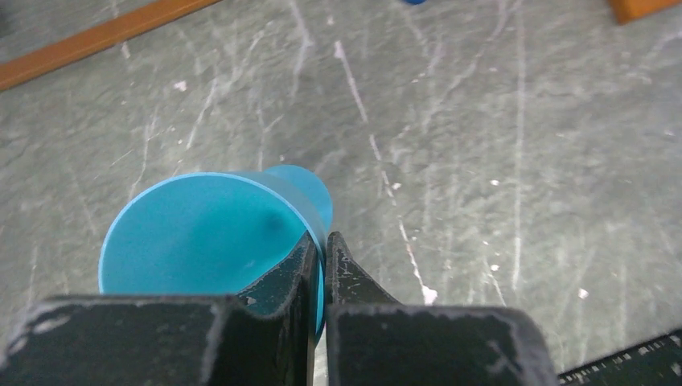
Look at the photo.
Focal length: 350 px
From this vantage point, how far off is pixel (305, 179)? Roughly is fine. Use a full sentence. The camera is separated from pixel (305, 179) by 28 centimetres.
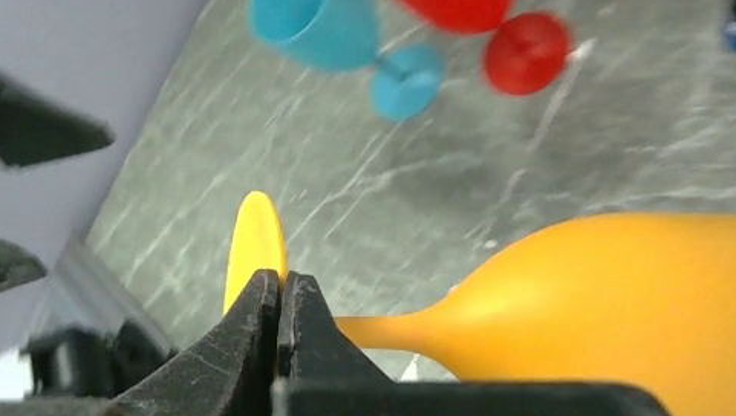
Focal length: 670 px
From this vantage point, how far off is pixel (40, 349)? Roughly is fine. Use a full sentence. The camera is separated from pixel (40, 349) by 57 centimetres.
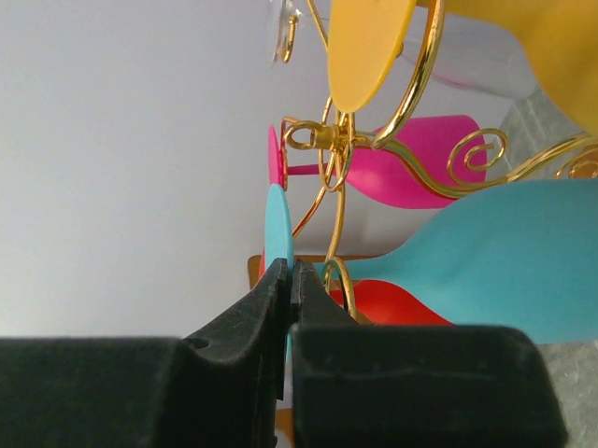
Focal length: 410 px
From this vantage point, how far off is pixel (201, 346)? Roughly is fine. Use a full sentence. The camera is separated from pixel (201, 346) by 8 centimetres.
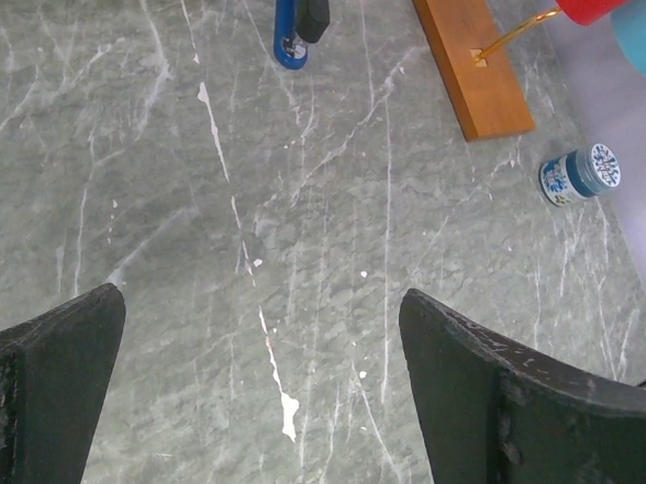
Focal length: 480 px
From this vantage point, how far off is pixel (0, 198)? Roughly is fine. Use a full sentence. The camera is separated from pixel (0, 198) by 32 centimetres.
